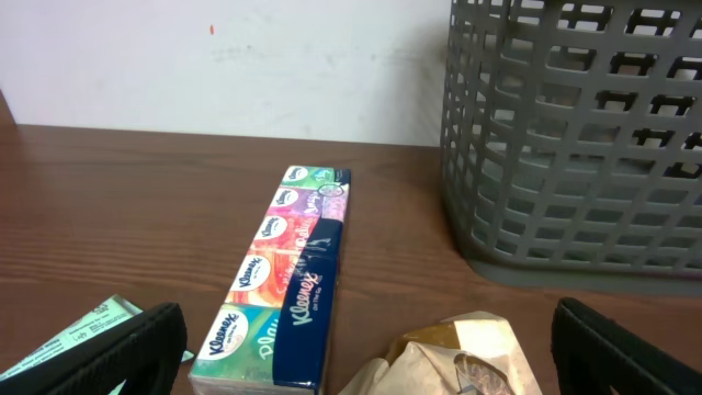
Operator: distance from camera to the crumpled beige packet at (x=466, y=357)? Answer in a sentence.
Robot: From the viewpoint of this photo, the crumpled beige packet at (x=466, y=357) is 21.9 centimetres away.
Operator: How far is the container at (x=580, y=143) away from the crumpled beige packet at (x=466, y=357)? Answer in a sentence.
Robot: The Euclidean distance from the container at (x=580, y=143) to the crumpled beige packet at (x=466, y=357) measures 16.2 centimetres.
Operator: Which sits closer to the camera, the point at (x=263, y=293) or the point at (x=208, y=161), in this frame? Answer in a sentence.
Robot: From the camera's viewpoint, the closer of the point at (x=263, y=293) and the point at (x=208, y=161) is the point at (x=263, y=293).
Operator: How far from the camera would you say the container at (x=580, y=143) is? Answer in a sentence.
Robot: From where the picture was taken, the container at (x=580, y=143) is about 24.1 centimetres away.
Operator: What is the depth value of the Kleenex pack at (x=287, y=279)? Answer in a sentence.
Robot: Along the camera's viewing axis, the Kleenex pack at (x=287, y=279) is 25.9 centimetres out.
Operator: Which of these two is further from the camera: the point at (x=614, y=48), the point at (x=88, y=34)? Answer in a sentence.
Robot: For the point at (x=614, y=48) versus the point at (x=88, y=34), the deeper object is the point at (x=88, y=34).
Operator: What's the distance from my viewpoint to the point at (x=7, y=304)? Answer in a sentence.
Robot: The range from the camera to the point at (x=7, y=304) is 29.0 centimetres.
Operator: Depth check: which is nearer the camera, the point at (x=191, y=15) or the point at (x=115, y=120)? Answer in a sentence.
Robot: When the point at (x=191, y=15) and the point at (x=115, y=120) are compared by distance to the camera, the closer is the point at (x=191, y=15).
